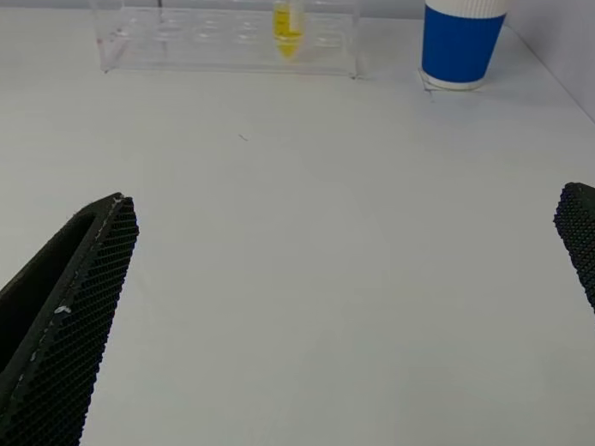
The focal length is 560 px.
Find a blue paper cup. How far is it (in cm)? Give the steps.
Pixel: (465, 10)
Edge pixels: (423, 25), (500, 29)
Size in the image = √((500 - 423)² + (29 - 25)²) = 77 px
Real size ≈ 6.5 cm
Distance from the camera = focal length · real size / size in the image = 560 · 6.5 / 77 = 47.3 cm
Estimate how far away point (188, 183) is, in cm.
37.7
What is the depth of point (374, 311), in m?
0.29
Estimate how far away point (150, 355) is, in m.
0.26
